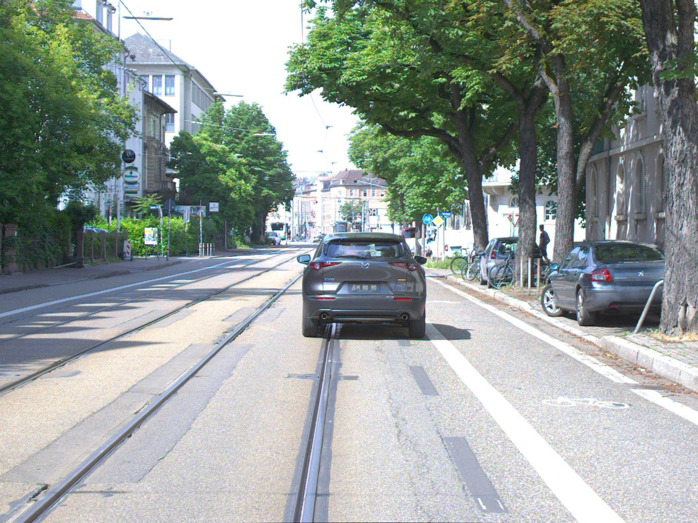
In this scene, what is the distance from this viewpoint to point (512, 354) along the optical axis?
19.9m

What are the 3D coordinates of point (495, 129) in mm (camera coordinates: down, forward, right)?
(-4532, 51395, 5054)

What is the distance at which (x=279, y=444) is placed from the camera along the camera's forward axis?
35.7ft

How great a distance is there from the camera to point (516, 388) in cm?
1526

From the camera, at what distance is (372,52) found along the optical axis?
47.8 metres

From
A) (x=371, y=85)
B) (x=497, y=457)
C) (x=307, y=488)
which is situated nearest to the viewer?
(x=307, y=488)

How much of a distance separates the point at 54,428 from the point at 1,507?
3.29m

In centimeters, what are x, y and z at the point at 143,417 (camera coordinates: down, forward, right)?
(129, 1251, -171)

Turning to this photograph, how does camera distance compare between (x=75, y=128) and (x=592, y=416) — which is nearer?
(x=592, y=416)

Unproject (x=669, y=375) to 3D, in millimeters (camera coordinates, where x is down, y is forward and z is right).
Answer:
(1329, 17416, 3746)

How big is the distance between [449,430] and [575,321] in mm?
15399

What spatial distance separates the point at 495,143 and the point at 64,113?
15135mm

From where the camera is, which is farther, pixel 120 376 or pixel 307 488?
pixel 120 376

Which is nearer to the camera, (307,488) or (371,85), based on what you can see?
(307,488)

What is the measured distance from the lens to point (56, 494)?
29.3 ft

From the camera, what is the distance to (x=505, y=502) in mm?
8702

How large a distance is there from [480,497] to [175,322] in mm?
16441

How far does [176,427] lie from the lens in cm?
1183

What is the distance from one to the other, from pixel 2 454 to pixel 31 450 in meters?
0.23

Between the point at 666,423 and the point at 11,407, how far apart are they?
18.5ft

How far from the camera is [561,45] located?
31.0 m

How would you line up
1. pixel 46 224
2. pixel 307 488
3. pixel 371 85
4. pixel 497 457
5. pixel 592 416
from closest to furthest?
pixel 307 488 < pixel 497 457 < pixel 592 416 < pixel 371 85 < pixel 46 224

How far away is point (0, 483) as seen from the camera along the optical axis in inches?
358
